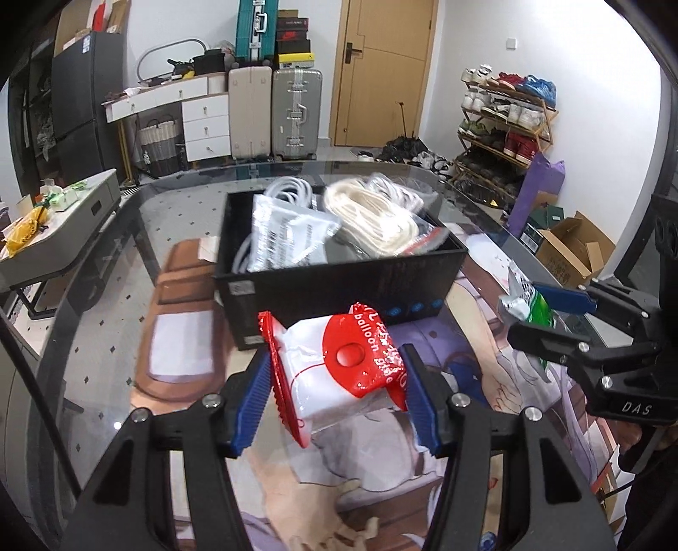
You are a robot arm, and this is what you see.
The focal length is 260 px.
**20 inches: is the black box near x=339, y=284 farther than that from the camera? (Y/N)**
N.

**The silver pouch near x=288, y=233 is how far from the camera? Roughly is fine.**
7 inches.

**depth from camera for the shoe rack near x=504, y=123
Roughly is fine.**
44 inches.

**Please report the distance between the lens and the red-and-white balloon packet near x=339, y=369. Roughly is fine.**
4 inches.

**Report the depth value at the surface at x=336, y=112. Roughly is fine.**
80 inches.

